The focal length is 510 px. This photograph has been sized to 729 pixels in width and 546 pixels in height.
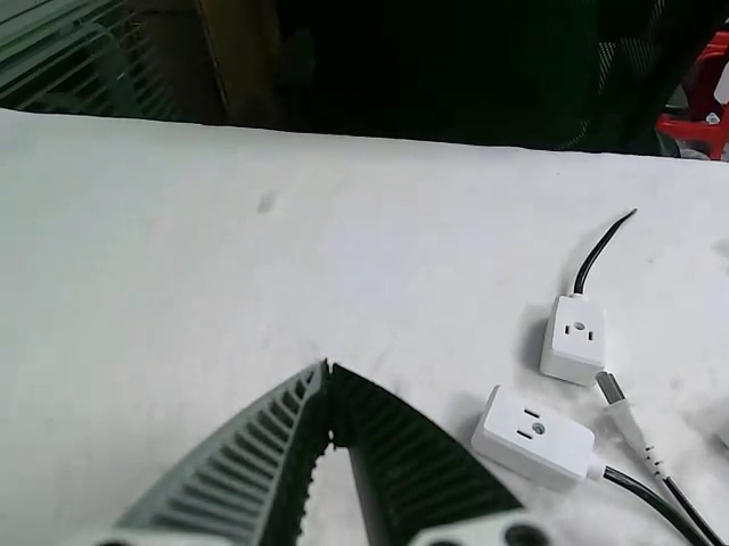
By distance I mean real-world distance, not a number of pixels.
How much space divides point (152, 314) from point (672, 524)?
0.947 feet

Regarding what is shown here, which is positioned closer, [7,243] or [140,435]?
[140,435]

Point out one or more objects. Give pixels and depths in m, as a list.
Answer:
- loose plug (625,413): 0.245 m

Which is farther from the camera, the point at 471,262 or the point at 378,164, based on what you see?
the point at 378,164

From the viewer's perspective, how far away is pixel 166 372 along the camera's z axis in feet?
0.920

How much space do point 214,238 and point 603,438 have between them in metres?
0.270

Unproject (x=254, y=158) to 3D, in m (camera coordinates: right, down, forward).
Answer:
(-0.095, -0.099, 0.442)

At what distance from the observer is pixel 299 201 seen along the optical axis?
39.6 cm

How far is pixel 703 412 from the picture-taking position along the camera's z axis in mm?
265

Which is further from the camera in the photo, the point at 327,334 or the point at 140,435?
the point at 327,334

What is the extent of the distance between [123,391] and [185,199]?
0.174 metres

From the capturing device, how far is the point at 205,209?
1.273 ft

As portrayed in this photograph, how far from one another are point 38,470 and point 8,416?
3.9 centimetres

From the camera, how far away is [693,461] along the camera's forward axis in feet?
0.806

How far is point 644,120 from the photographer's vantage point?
66.8cm

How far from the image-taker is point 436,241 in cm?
36.2

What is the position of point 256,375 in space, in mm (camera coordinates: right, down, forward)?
(-58, 55, 279)

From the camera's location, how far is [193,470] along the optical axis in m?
0.088
